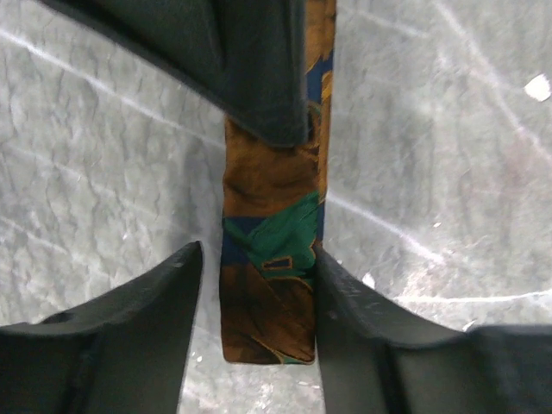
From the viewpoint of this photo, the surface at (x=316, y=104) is 12.8 centimeters away.
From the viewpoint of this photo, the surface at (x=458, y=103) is 15.5 centimeters away.
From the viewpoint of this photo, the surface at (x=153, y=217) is 16.3 centimeters away.
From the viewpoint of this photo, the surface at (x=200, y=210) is 16.2 centimeters away.
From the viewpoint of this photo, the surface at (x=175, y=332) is 10.5 centimeters away.
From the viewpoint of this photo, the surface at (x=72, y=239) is 16.6 centimeters away.
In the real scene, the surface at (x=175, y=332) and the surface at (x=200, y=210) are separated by 6.7 centimeters, point to point.
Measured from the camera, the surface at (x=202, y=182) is 16.2 centimeters away.
